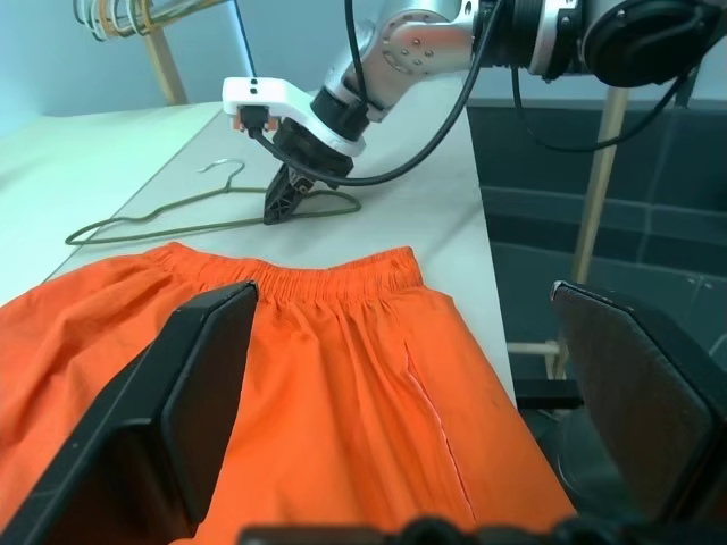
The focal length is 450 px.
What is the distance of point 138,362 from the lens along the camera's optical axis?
0.069 metres

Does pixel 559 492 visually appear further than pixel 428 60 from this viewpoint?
No

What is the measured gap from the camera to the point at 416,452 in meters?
0.208

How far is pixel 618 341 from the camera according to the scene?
7.9 centimetres

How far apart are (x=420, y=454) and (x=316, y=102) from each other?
0.279m

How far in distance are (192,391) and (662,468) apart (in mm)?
73

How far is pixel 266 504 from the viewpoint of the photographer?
0.193 m

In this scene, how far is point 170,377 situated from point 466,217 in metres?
0.342

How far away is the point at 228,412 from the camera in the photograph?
0.276 feet

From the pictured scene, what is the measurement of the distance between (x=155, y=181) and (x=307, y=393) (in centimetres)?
41.1

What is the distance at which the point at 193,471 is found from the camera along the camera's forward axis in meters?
0.068

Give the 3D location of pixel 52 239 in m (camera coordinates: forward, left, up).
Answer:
(0.454, 0.317, 0.033)

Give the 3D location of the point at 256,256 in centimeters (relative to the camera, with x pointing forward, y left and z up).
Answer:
(38.0, 9.0, 1.3)

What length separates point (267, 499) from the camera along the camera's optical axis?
0.641 ft

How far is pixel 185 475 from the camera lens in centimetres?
6.6

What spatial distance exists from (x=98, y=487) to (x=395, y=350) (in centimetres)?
20.1

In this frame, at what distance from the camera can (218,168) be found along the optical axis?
537 millimetres

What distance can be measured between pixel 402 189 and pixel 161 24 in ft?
1.637

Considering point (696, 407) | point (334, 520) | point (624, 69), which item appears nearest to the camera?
point (696, 407)

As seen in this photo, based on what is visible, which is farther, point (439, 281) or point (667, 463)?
point (439, 281)

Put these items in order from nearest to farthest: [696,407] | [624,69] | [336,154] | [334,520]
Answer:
[696,407] < [334,520] < [624,69] < [336,154]

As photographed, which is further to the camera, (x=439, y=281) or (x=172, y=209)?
(x=172, y=209)

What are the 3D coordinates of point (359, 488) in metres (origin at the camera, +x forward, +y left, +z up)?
(0.194, 0.001, -0.095)
